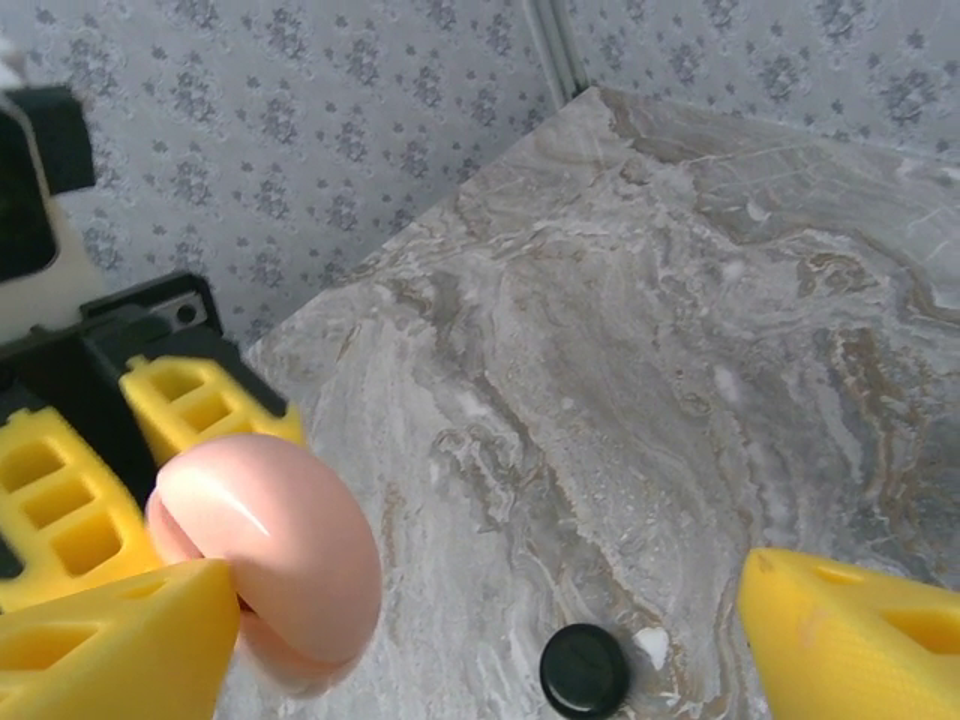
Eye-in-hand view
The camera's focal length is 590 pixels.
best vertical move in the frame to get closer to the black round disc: down
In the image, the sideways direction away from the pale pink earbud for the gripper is right.
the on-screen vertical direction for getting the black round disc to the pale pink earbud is up
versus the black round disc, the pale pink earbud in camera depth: closer
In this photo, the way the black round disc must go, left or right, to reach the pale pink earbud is left.
